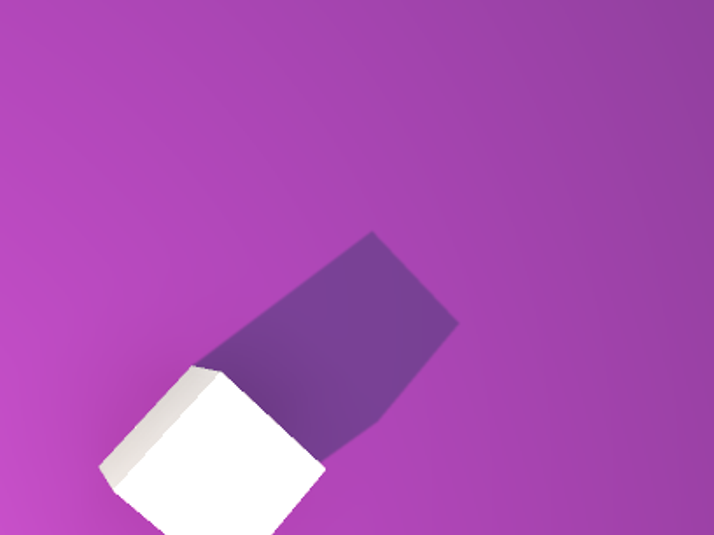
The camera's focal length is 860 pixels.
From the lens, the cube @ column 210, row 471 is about 23.6 cm away.
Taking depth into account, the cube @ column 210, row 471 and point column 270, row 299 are 7.1 cm apart.
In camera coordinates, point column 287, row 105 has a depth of 29.7 cm.
